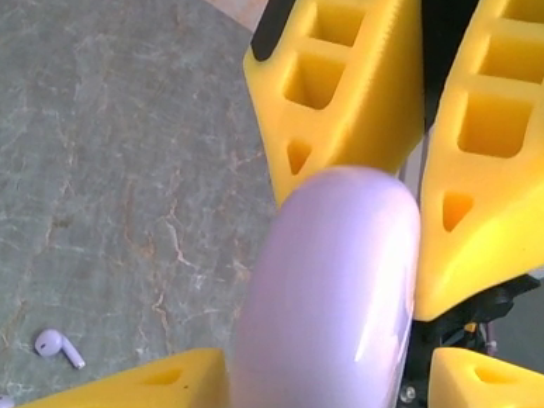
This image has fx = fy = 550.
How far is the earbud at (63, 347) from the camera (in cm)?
32.3
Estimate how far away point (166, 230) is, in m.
0.449
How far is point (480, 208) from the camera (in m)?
0.084
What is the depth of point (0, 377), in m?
0.326
